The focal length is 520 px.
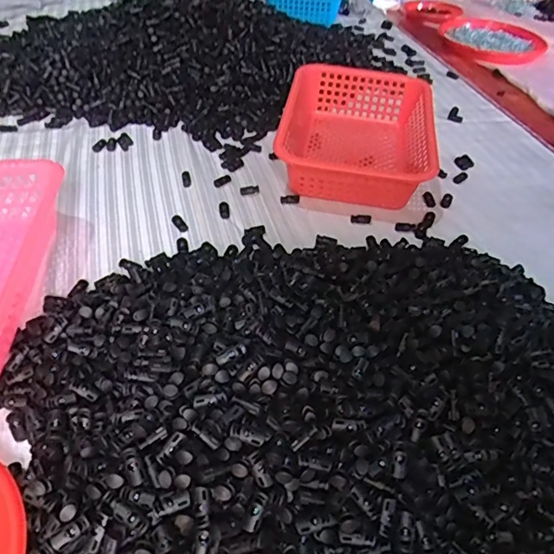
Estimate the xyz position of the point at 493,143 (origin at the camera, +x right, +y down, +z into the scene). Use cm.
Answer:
(38.0, -23.4, 91.9)

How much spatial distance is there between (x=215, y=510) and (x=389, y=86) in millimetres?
708

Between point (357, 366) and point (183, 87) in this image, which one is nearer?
point (357, 366)

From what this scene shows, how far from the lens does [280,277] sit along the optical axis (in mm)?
542

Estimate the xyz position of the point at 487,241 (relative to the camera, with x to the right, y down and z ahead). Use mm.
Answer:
(276, -46, 686)

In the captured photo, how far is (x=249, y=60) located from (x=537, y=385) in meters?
0.725

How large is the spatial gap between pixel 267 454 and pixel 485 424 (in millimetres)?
179

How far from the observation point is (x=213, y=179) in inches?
29.41

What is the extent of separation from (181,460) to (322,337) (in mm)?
156

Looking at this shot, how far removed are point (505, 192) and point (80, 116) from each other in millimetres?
694

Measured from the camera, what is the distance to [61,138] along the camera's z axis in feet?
2.635

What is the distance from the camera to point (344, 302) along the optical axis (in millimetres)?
505

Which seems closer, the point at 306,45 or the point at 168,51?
the point at 168,51

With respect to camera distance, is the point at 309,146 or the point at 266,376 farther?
the point at 309,146

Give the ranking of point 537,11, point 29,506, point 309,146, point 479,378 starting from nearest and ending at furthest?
point 29,506, point 479,378, point 309,146, point 537,11

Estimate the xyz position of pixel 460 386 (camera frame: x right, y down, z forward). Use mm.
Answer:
(154, 92, 440)

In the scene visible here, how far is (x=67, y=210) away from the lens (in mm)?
678

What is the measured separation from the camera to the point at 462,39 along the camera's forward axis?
121.7 cm

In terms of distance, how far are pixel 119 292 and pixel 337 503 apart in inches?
11.72

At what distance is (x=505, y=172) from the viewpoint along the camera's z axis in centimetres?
84.1

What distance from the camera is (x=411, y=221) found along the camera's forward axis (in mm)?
719

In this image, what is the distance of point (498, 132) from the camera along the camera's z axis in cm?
95.8

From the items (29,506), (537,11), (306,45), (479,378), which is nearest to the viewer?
(29,506)
